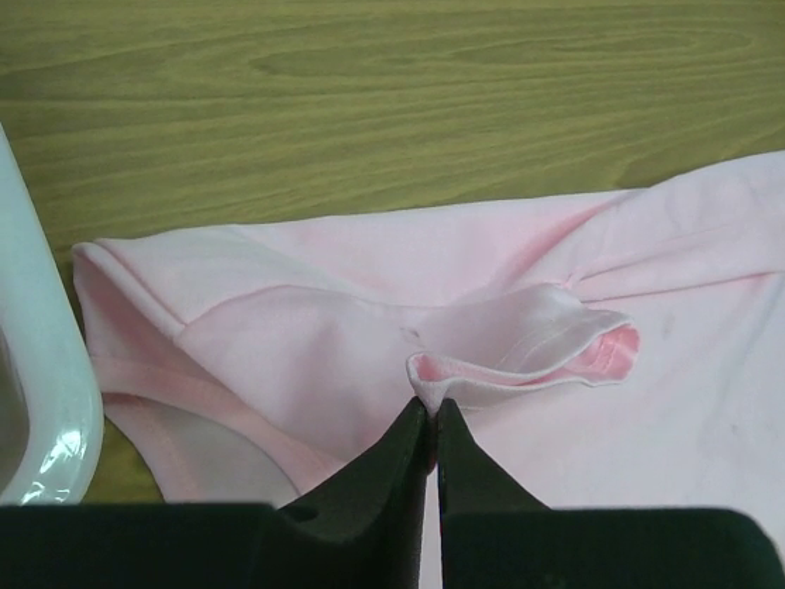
Is the cloth at pixel (x=258, y=351) leftward or rightward of the gripper? -> Left.
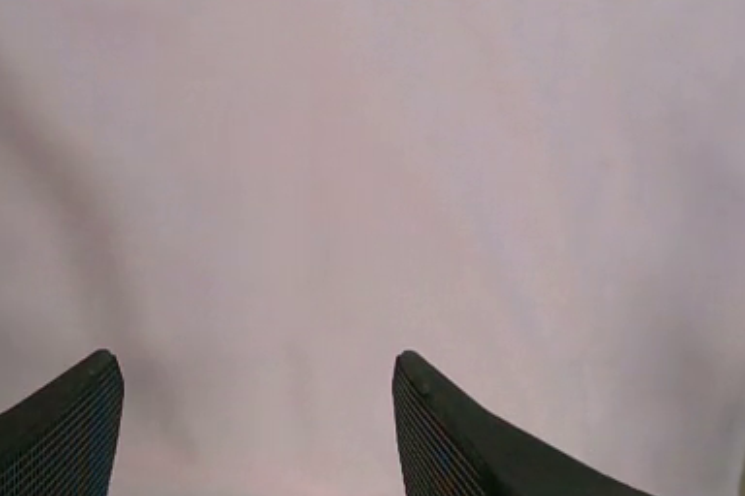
Is the pink t-shirt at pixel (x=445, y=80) leftward or rightward of the gripper? -> Right.
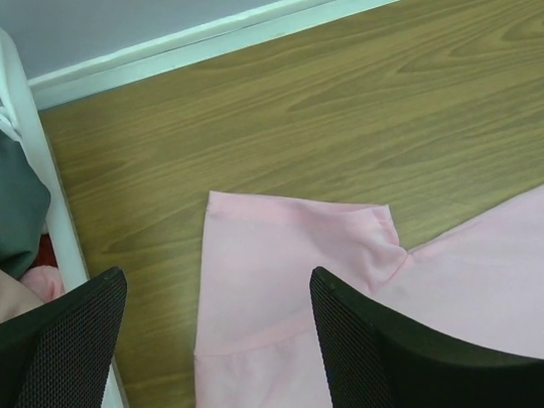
Is the pink cloth at pixel (x=477, y=284) leftward or rightward of the gripper? -> Right.
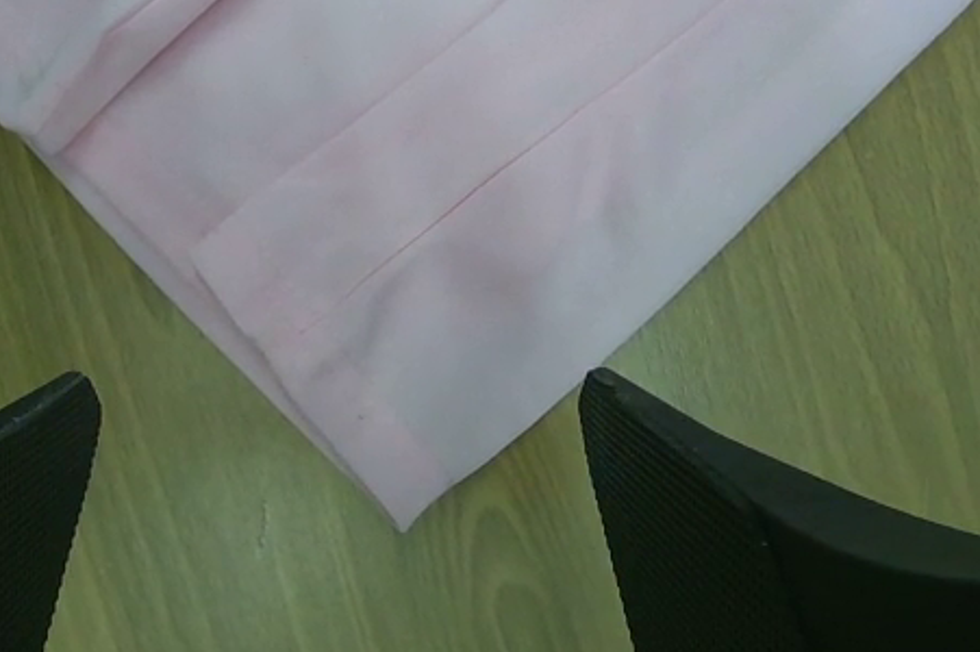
Is the pink t-shirt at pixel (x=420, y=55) leftward or rightward of the gripper? -> Right.
